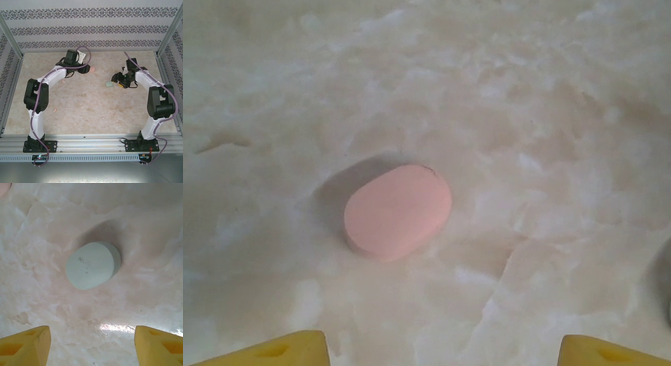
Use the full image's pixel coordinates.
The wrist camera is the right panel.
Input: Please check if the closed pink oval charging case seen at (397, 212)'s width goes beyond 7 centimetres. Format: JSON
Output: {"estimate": false}
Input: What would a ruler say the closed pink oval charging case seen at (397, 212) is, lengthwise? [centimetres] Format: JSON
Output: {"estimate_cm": 6.0}
